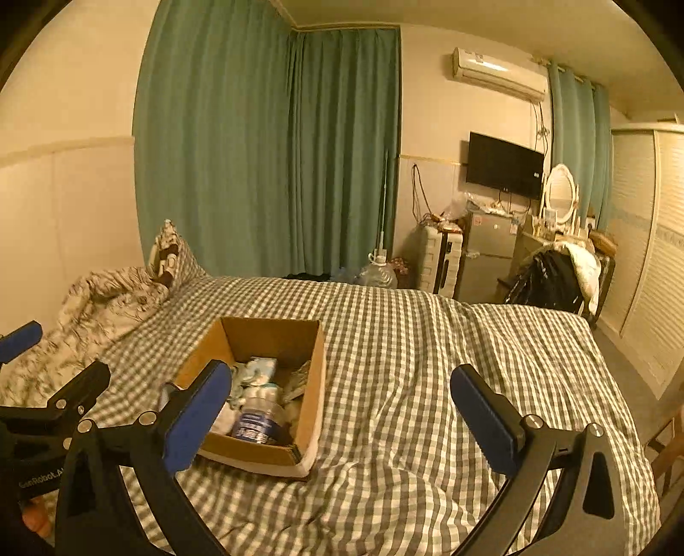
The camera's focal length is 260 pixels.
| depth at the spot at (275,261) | 2.12 meters. |
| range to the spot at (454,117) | 1.72 meters. |
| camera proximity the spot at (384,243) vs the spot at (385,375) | The spot at (385,375). |
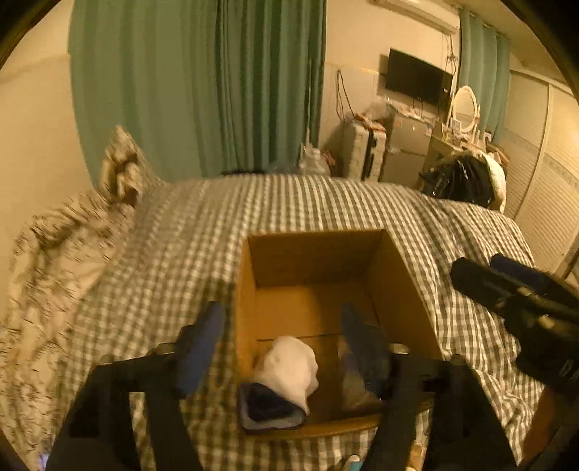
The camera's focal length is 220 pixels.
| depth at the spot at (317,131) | 1.88 meters. |
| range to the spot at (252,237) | 0.27 meters. |
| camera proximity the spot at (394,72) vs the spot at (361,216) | The spot at (361,216). |
